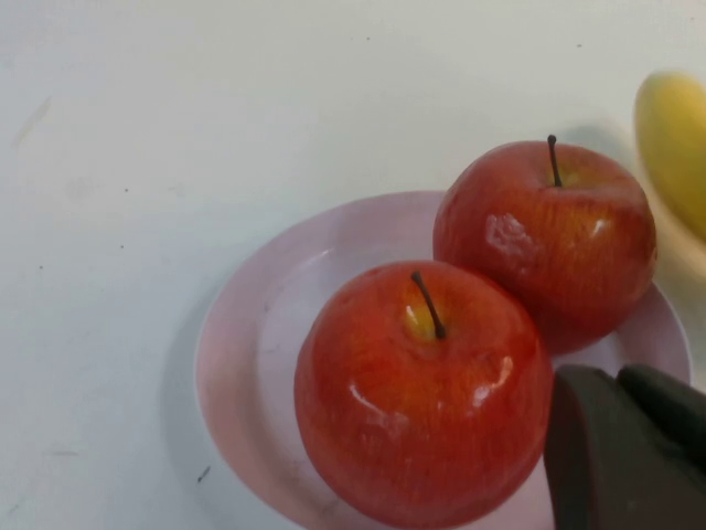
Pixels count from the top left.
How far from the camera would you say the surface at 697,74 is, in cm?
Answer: That's 43.4 centimetres.
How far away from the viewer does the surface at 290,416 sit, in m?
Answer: Its depth is about 0.266 metres.
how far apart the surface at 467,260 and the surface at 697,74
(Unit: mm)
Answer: About 294 millimetres, straight-line.
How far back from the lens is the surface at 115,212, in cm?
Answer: Around 38.8 centimetres.
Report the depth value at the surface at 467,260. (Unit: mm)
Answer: Its depth is about 241 millimetres.
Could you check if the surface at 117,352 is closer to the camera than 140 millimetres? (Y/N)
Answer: N
